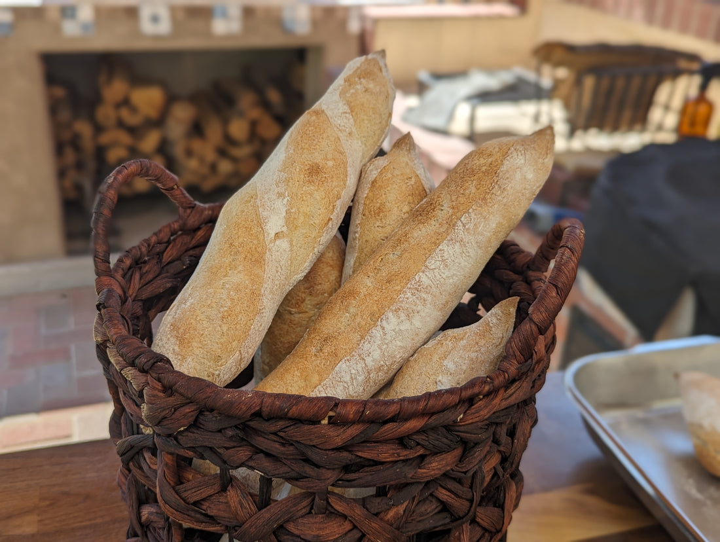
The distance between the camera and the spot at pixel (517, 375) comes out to 66 cm.
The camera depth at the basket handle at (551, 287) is 68 cm.
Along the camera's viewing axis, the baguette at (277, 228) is 79 cm out.
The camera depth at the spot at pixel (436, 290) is 76 cm.
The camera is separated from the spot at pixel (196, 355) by 73 cm.
